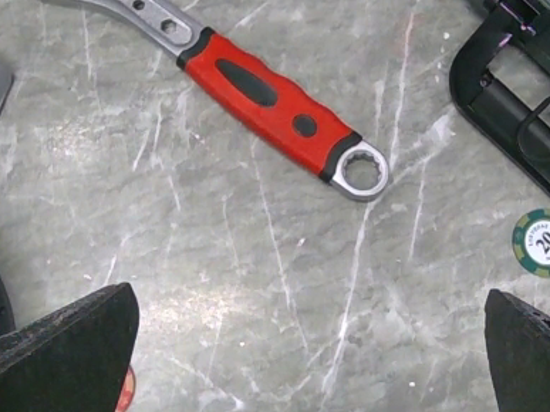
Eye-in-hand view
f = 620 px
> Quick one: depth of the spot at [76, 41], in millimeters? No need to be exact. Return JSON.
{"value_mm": 363}
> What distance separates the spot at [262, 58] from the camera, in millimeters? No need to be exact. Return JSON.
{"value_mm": 365}
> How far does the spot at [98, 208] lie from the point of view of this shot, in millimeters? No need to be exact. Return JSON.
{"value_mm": 343}
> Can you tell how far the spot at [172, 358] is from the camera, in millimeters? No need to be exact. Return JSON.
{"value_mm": 327}
